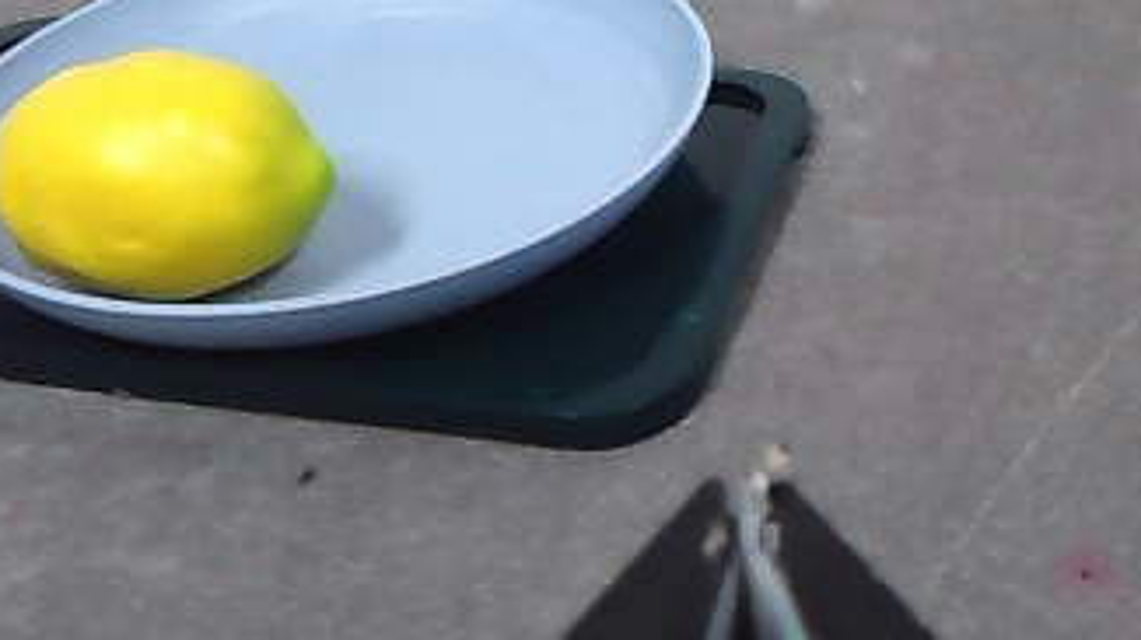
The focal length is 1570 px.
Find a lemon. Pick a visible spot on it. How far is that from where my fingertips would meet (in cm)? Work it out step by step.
Where the fingertips would meet: at (758, 594), depth ≈ 12.3 cm
Lemon: at (159, 173), depth ≈ 34.0 cm
Forward = object depth - fingertip depth = 34.0 - 12.3 = 21.7 cm
Right of the fingertips ≈ -12.7 cm
Down from the fingertips ≈ -3.9 cm
Total distance = sqrt(forward^2 + right^2 + down^2) = sqrt(21.7^2 + (-12.7)^2 + (-3.9)^2) = 25.4 cm
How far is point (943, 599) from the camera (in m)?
0.29
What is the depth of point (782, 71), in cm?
47.7
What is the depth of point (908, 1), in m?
0.52
